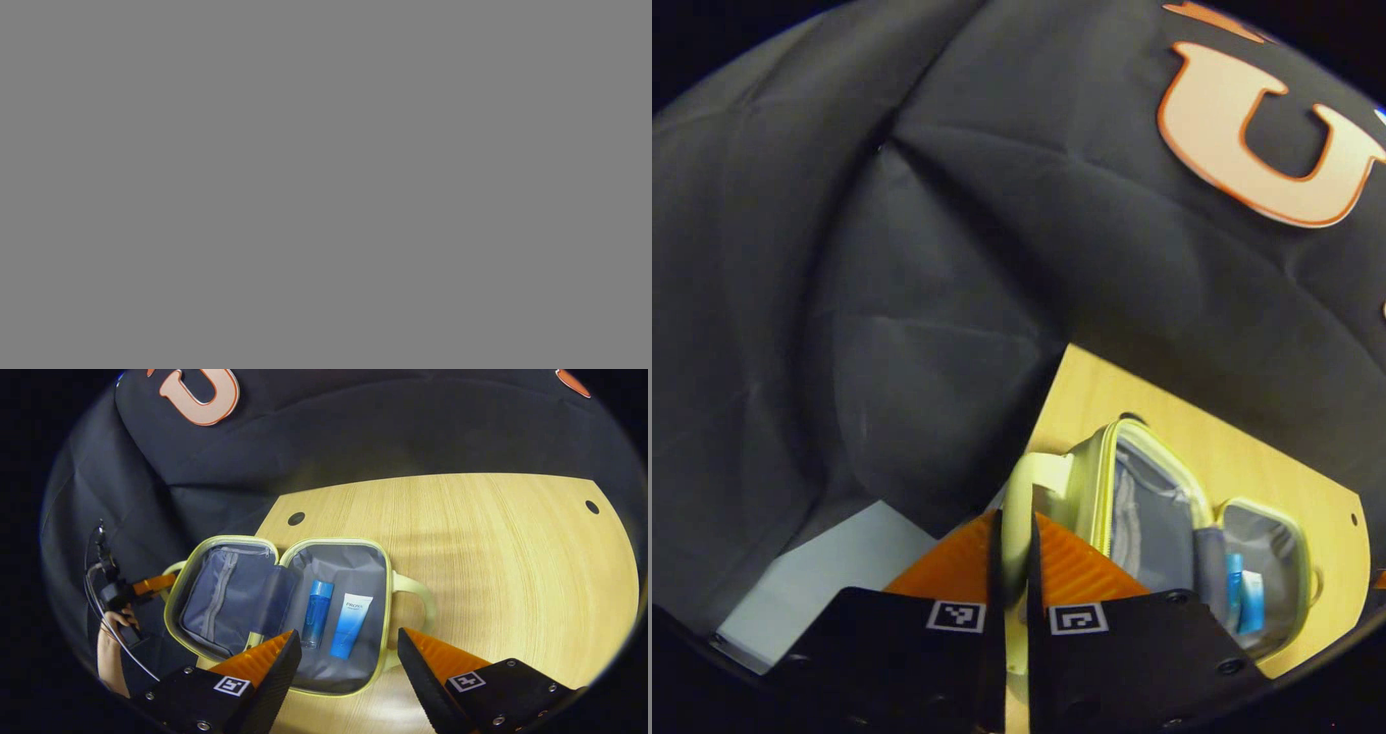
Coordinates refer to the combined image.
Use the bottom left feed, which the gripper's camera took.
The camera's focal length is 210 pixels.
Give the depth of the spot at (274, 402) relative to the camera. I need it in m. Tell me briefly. Somewhere near 0.331 metres.
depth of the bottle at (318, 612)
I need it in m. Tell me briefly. 0.345 metres from the camera.
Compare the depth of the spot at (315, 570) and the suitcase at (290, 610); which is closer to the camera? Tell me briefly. The nearer one is the suitcase at (290, 610).
